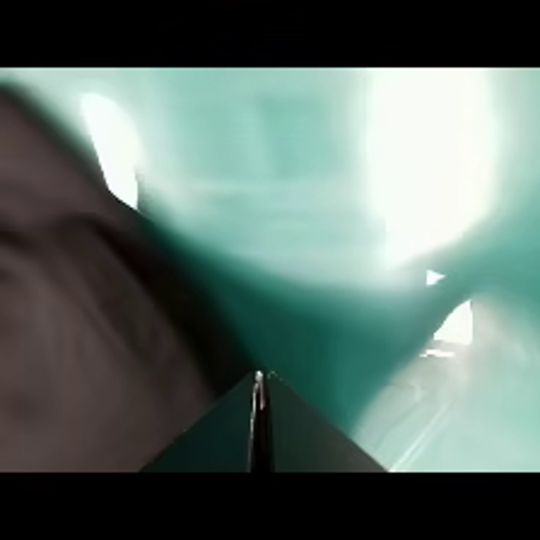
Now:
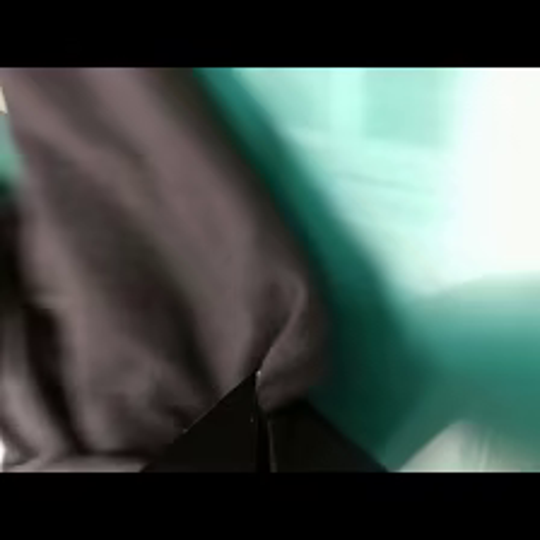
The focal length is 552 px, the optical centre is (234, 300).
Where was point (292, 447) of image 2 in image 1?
on the gripper
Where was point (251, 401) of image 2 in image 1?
on the gripper
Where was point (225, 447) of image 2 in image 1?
on the gripper
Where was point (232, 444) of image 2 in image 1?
on the gripper
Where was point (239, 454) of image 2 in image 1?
on the gripper
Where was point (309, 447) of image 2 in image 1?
on the gripper
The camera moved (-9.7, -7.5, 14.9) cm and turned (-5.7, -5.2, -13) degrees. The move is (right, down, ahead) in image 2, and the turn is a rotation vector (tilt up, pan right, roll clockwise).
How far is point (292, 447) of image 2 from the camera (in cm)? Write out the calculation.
In image 1: it moves with the camera, so can't triangulate
Estimated depth ~ 11.5 cm
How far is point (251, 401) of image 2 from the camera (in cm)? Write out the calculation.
In image 1: it moves with the camera, so can't triangulate
Estimated depth ~ 14.2 cm
